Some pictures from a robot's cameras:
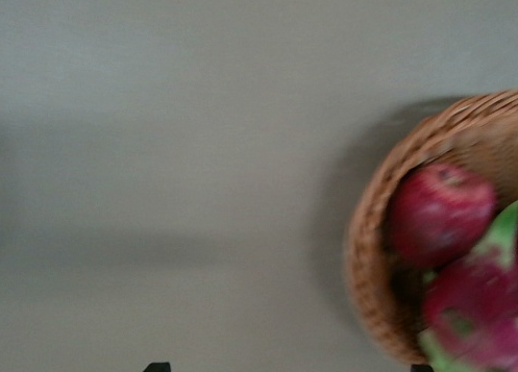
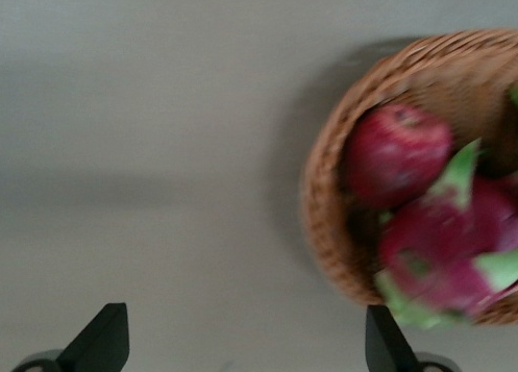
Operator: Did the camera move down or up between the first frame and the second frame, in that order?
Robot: down
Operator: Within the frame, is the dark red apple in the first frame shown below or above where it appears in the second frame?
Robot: below
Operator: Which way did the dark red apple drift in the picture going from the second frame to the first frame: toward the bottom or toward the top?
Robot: toward the bottom
